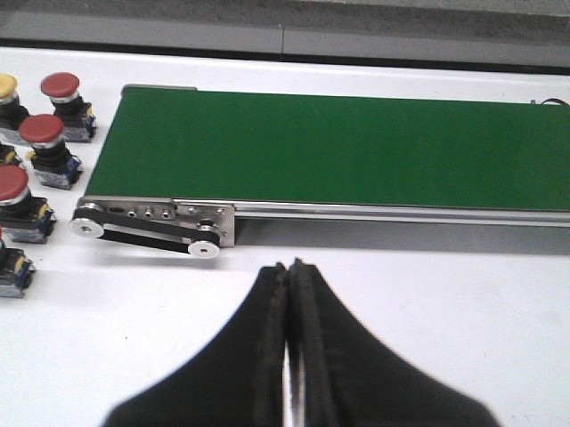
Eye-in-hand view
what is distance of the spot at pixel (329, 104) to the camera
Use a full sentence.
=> From where the picture was taken, the spot at pixel (329, 104) is about 46.3 cm away.
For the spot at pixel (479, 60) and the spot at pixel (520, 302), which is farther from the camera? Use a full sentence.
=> Of the spot at pixel (479, 60) and the spot at pixel (520, 302), the camera is farther from the spot at pixel (479, 60).
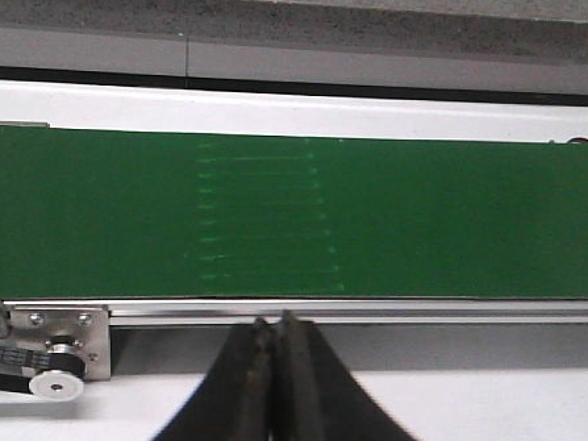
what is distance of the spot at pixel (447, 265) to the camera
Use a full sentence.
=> From where the picture was taken, the spot at pixel (447, 265) is about 38.9 cm away.
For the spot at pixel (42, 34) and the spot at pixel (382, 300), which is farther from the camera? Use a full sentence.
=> Of the spot at pixel (42, 34) and the spot at pixel (382, 300), the camera is farther from the spot at pixel (42, 34).
